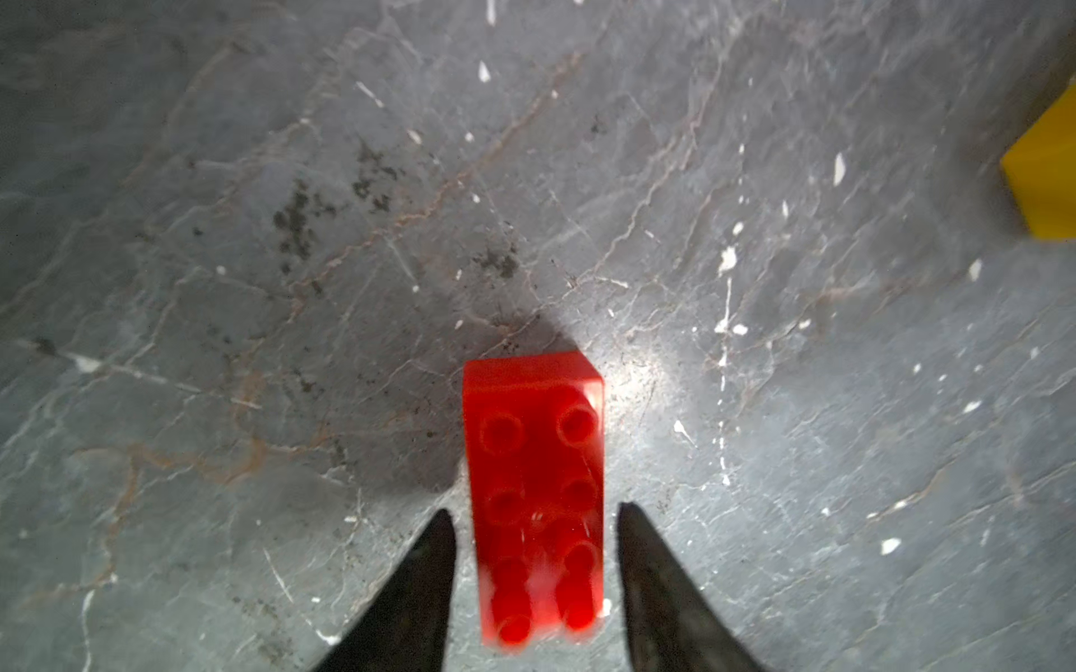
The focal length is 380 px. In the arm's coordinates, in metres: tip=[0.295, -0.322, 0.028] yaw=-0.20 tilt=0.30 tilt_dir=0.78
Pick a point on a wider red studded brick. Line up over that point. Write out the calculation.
Wider red studded brick: at (532, 589)
Spot straight below the gripper: (536, 533)
Gap right in the image ≈ -0.003 m
Gap up in the image ≈ -0.003 m
Image right, in the arm's axes = (cos(yaw), sin(yaw)) = (cos(-0.20), sin(-0.20)) = (0.980, -0.199)
Image up, in the arm's axes = (-sin(yaw), cos(yaw)) = (0.199, 0.980)
Move = gap right × image right + gap up × image up = -0.003 × (0.980, -0.199) + (-0.003) × (0.199, 0.980) = (-0.004, -0.002) m
New position = tip + move = (0.295, -0.322) + (-0.004, -0.002) = (0.291, -0.324) m
Distance to move = √((-0.004)² + (-0.002)²) = 0.004 m
Lined up before moving (within 0.02 m)? 0.004 < 0.02, so yes
